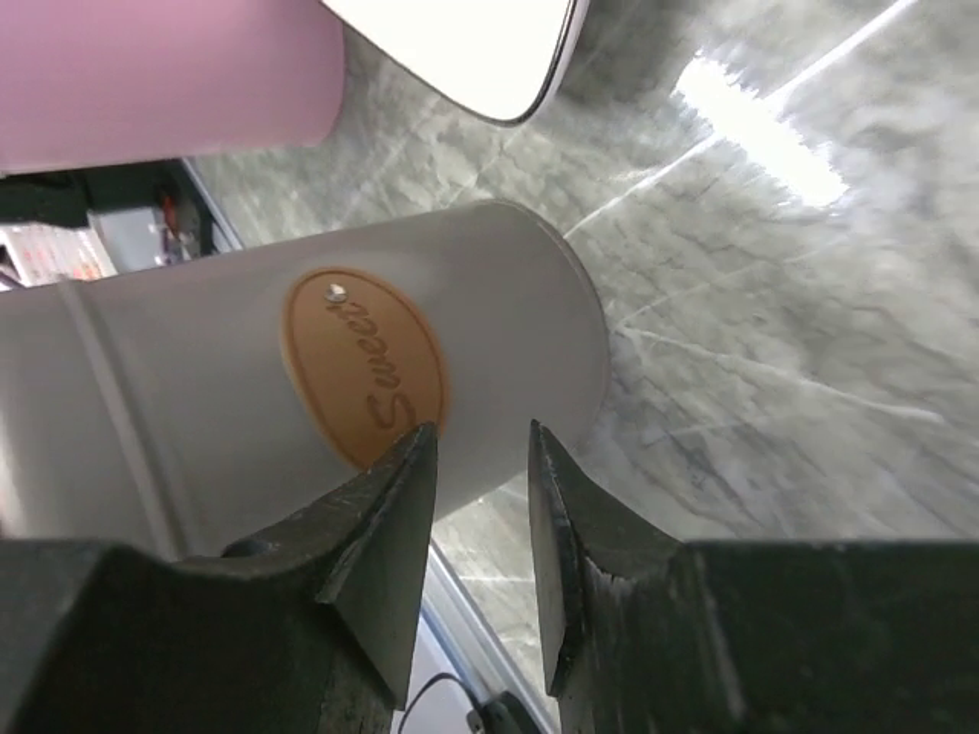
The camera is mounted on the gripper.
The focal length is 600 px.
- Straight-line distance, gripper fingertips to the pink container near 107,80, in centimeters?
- 19.0 cm
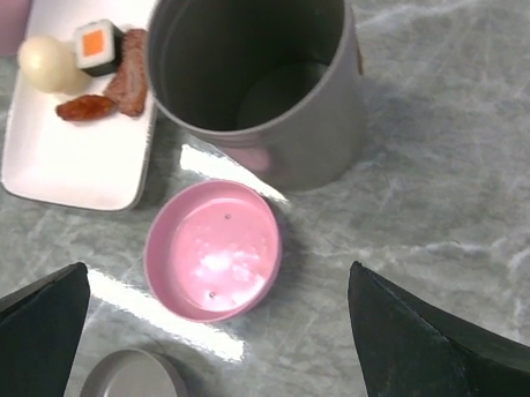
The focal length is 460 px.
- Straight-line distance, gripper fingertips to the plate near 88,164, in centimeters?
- 29.9 cm
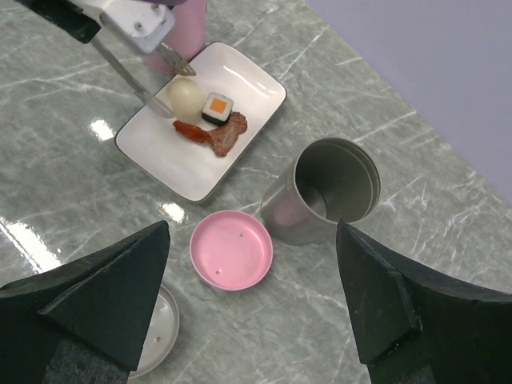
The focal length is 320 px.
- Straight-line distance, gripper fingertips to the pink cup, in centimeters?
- 40.1 cm
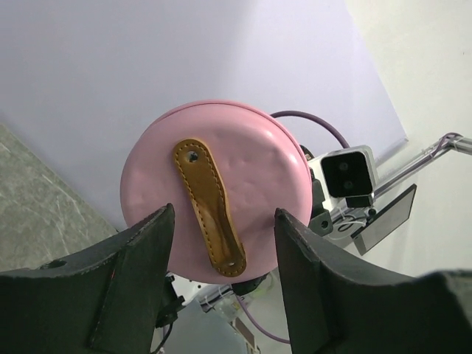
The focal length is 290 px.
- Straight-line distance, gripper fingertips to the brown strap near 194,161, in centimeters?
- 3.0 cm
